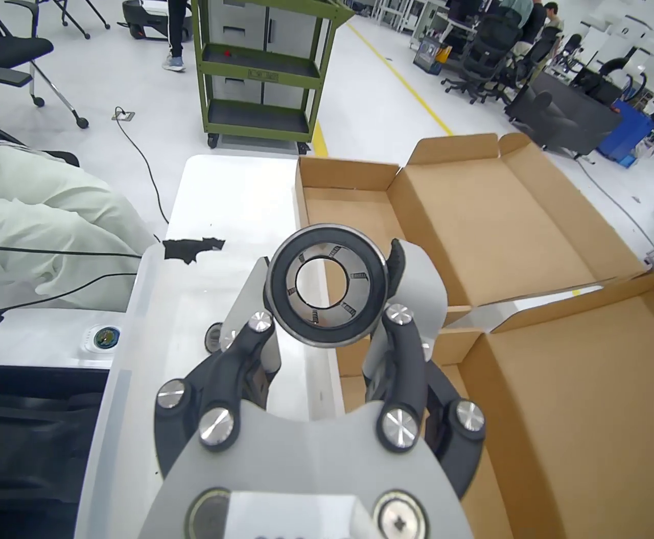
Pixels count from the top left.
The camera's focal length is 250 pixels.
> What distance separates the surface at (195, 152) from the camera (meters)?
Estimated at 1.416 meters.
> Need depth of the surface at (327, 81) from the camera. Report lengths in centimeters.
Roughly 234.6 centimeters.
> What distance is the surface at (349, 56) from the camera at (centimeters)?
293.2 centimeters or so.
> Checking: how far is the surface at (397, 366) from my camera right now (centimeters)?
That's 7.1 centimeters.
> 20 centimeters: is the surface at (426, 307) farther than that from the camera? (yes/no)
no
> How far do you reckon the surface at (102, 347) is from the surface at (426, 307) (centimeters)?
Best guess: 62.9 centimeters.
